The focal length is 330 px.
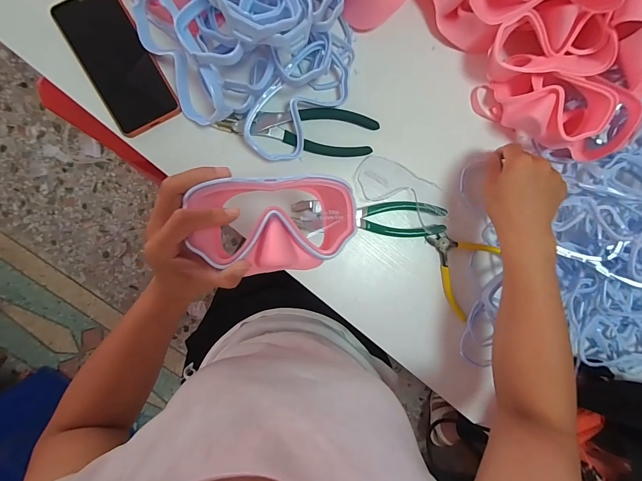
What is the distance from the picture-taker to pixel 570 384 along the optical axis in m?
0.326

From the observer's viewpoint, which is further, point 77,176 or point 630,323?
point 77,176

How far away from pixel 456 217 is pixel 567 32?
241 mm

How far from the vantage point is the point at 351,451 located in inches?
9.54

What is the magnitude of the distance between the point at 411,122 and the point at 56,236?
1258 mm

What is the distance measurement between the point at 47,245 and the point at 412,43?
4.312 ft

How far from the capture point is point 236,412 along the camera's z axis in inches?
10.27

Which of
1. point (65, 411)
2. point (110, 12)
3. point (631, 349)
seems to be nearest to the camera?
point (65, 411)

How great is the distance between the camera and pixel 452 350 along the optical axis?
45.9cm

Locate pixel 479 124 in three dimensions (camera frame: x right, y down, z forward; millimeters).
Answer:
(219, -160, 454)

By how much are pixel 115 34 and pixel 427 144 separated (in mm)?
430

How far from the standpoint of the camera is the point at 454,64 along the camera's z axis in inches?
17.29

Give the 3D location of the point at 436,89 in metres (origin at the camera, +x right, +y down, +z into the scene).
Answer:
(0.161, -0.211, 0.460)

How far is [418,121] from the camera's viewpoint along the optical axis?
486 mm

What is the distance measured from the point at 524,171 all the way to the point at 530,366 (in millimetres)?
201

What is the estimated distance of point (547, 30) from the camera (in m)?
0.386

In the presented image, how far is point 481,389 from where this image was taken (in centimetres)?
45.6

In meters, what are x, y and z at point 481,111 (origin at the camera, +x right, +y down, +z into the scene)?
(0.218, -0.175, 0.446)

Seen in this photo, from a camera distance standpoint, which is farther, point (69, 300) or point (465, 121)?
point (69, 300)

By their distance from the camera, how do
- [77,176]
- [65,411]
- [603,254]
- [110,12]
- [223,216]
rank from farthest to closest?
[77,176], [603,254], [110,12], [65,411], [223,216]

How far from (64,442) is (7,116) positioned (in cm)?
125.9

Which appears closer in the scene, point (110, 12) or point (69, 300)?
point (110, 12)

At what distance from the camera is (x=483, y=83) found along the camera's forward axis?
0.442 m
